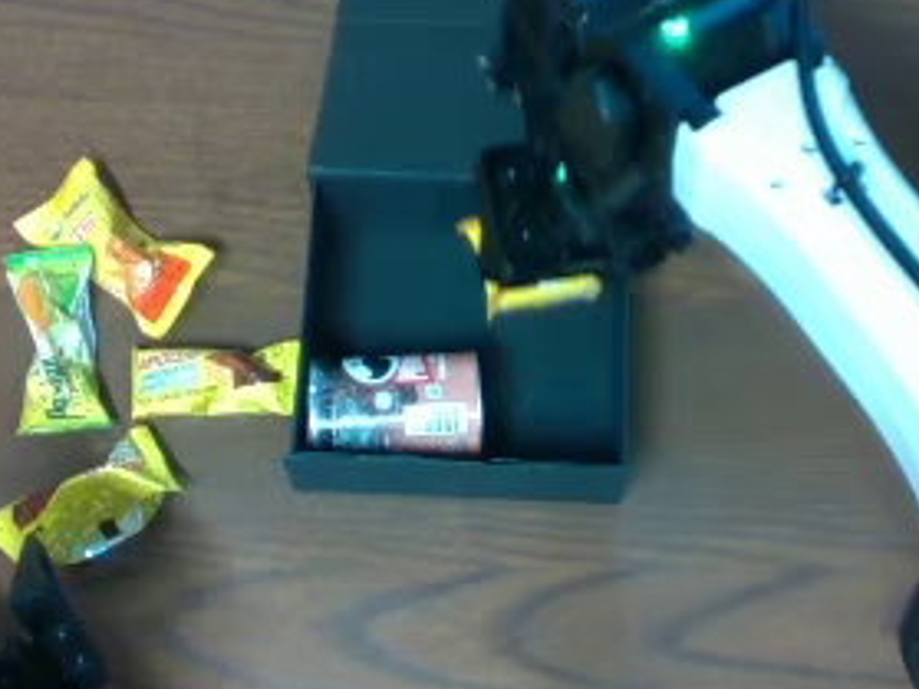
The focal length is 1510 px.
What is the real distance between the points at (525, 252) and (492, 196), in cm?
3.1
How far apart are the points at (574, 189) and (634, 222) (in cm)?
3.2
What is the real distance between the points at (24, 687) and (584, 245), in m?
0.339
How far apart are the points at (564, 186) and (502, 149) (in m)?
0.052
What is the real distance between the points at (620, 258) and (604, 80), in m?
0.176
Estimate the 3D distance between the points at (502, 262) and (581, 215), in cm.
4.5
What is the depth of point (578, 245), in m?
0.718
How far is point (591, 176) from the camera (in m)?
0.663
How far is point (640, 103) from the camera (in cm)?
56.1
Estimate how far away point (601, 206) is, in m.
0.675
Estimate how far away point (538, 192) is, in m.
0.716
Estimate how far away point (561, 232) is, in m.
0.714
